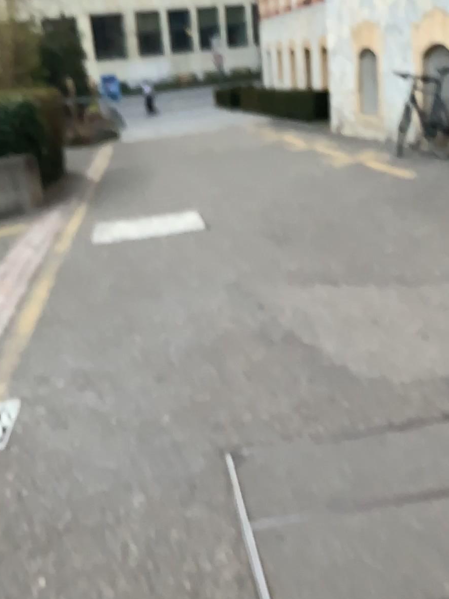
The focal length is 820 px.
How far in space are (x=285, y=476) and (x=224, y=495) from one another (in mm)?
232

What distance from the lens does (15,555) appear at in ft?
8.34

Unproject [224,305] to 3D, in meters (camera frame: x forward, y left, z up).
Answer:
(4.92, 0.00, -0.04)

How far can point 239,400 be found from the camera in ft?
11.6

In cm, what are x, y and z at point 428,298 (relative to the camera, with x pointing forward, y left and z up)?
(461, -115, 1)

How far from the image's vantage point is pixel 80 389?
3.90 metres

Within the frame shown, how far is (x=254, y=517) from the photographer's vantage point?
258cm

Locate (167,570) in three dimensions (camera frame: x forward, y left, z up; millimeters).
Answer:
(2352, 167, -794)

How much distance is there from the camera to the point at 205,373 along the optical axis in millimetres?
3888

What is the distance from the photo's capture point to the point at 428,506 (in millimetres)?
2520

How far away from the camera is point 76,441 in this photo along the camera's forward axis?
3326mm

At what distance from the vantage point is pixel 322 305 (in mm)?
4692

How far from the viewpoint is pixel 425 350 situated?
384 cm
